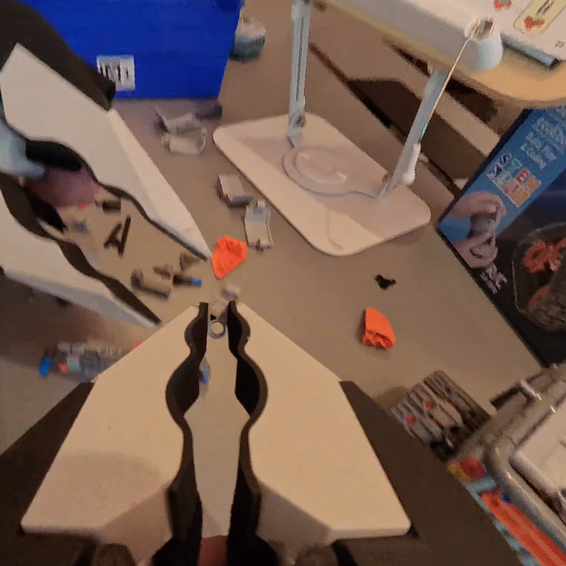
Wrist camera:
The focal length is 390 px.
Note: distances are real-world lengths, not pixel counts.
I'm wondering how far pixel [198, 223] is from pixel [158, 8]. No need to be exact.
Approximately 23 centimetres

Between pixel [390, 479] and pixel [481, 478], which is at greater depth?
Pixel [481, 478]

Distance of pixel [462, 151] from the lens? No need to be exact.
Approximately 61 centimetres

From the camera's point of view, is pixel [158, 8] or pixel [16, 485] farther away?
Pixel [158, 8]

When you look at this picture and think about how far things are from the camera, which would you say is nearer, pixel [286, 328] or pixel [198, 223]?
Pixel [286, 328]

From pixel [390, 479], how far is pixel [481, 478]? No need to be exact.
Approximately 12 centimetres

